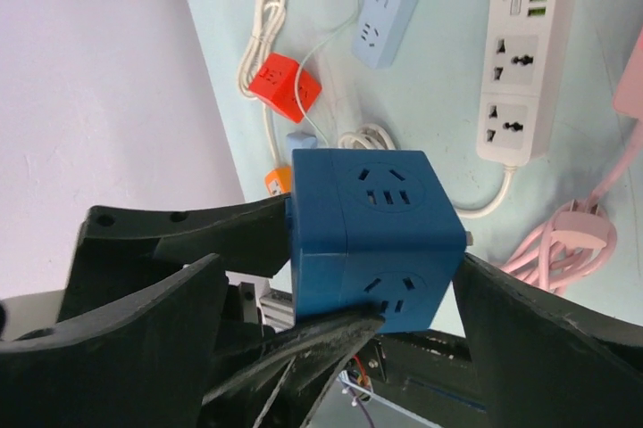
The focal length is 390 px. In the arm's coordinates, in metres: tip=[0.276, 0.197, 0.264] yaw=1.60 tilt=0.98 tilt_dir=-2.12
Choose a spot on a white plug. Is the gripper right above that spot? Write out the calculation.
White plug: at (528, 22)
Spot straight below the gripper: (596, 155)
Gap right in the picture ≈ -0.054 m
Gap up in the picture ≈ 0.093 m
Picture right, in the arm's axes = (cos(yaw), sin(yaw)) = (cos(1.60), sin(1.60)) = (-0.029, 1.000)
Picture up, in the arm's axes = (-sin(yaw), cos(yaw)) = (-1.000, -0.029)
Move = gap right · picture right + gap up · picture up = -0.054 · (-0.029, 1.000) + 0.093 · (-1.000, -0.029) = (-0.091, -0.057) m
New position = tip + move = (0.276, 0.197) + (-0.091, -0.057) = (0.185, 0.140) m
Length of the move = √((-0.091)² + (-0.057)²) = 0.107 m
Lined up (within 0.02 m)? 0.107 ≥ 0.02, so no
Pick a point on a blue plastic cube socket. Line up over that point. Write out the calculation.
Blue plastic cube socket: at (378, 235)
Spot straight below the gripper: (596, 155)
Gap right in the picture ≈ 0.020 m (measured parallel to the ground, though from here the point appears left of the landing spot)
Gap up in the picture ≈ 0.017 m (measured parallel to the ground, though from here the point appears below the landing spot)
Picture right, in the arm's axes = (cos(yaw), sin(yaw)) = (cos(1.60), sin(1.60)) = (-0.029, 1.000)
Picture up, in the arm's axes = (-sin(yaw), cos(yaw)) = (-1.000, -0.029)
Move = gap right · picture right + gap up · picture up = 0.020 · (-0.029, 1.000) + 0.017 · (-1.000, -0.029) = (-0.018, 0.020) m
New position = tip + move = (0.276, 0.197) + (-0.018, 0.020) = (0.258, 0.217) m
Length of the move = √((-0.018)² + 0.020²) = 0.027 m
Already lined up (within 0.02 m)? 0.027 ≥ 0.02, so no
